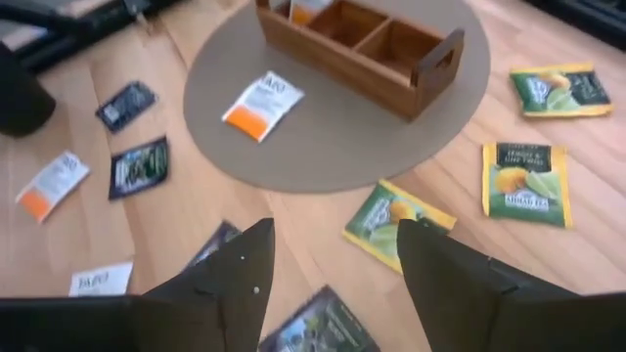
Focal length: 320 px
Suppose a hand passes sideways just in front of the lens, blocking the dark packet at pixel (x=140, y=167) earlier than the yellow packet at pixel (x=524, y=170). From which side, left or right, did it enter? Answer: Left
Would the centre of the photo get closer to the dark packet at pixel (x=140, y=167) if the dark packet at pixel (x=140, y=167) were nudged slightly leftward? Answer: No
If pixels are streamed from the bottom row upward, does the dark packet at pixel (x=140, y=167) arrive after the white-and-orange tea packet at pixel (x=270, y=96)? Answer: No
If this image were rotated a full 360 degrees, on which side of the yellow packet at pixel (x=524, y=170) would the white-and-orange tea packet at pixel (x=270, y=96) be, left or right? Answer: Left
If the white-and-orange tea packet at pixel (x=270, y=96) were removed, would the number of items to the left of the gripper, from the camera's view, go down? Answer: Yes
